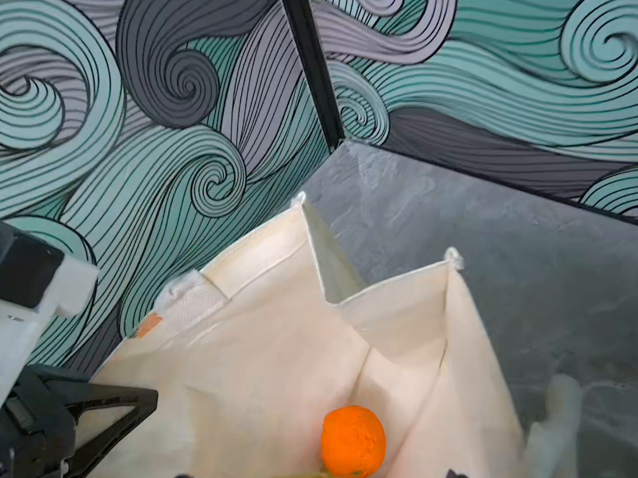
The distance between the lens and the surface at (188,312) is 10 inches.
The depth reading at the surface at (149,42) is 21 inches.
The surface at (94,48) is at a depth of 19 inches.
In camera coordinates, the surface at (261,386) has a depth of 14 inches.
